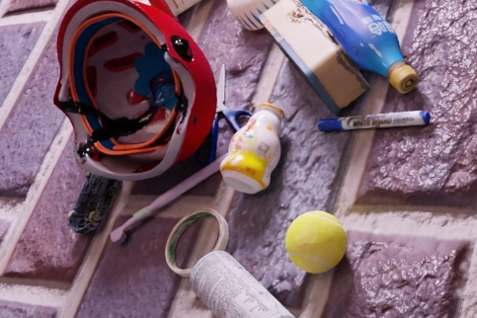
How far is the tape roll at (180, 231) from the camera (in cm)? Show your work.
Edges: (166, 264), (225, 219)
Actual size ≈ 9.0 cm
Size in the image = √((225 − 166)² + (264 − 219)²) = 74 px
Focal length ≈ 910 px
Depth = focal length × actual size ÷ size in the image = 910 × 9.0 ÷ 74 = 110.7 cm
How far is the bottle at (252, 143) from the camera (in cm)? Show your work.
Edges: (275, 104), (236, 191)
Actual size ≈ 11.5 cm
Size in the image = √((275 − 236)² + (191 − 104)²) = 95 px
Depth = focal length × actual size ÷ size in the image = 910 × 11.5 ÷ 95 = 110.2 cm
